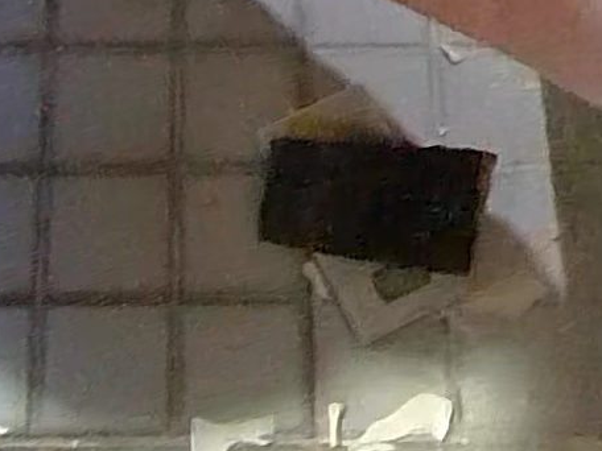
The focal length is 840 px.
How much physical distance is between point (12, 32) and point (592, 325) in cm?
38.8

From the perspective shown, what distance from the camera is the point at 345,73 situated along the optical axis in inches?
18.83

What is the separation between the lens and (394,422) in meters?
0.445

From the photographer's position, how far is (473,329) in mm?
456

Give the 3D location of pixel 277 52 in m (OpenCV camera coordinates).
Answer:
(-0.014, -0.101, 0.490)

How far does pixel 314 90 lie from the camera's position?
479 mm

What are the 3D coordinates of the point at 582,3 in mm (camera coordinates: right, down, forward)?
(67, -53, 205)

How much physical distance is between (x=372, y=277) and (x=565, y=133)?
0.472 feet

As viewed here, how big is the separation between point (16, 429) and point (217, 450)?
10.7cm

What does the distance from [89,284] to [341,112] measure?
0.554 feet

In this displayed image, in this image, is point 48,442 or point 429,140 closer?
point 48,442

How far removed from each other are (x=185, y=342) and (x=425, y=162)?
163 millimetres

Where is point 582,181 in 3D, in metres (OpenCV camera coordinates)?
(0.159, -0.025, 0.484)

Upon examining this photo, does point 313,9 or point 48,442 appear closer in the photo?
point 48,442

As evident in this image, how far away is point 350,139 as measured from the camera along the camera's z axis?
0.469 meters

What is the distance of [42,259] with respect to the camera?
44.8cm

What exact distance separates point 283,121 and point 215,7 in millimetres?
85

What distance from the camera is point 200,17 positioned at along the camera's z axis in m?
0.492

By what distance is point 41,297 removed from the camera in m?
0.442

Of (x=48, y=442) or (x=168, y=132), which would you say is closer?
(x=48, y=442)

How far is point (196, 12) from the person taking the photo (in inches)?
19.41
